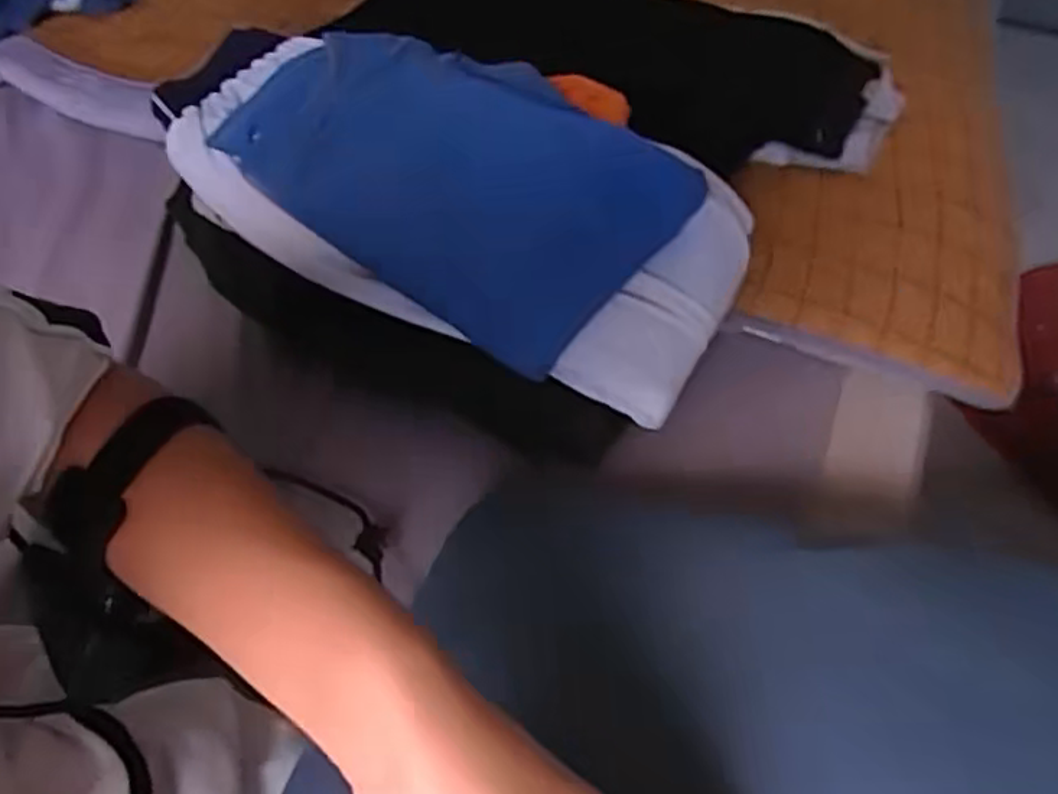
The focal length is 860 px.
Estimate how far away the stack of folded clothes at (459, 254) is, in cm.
61.7
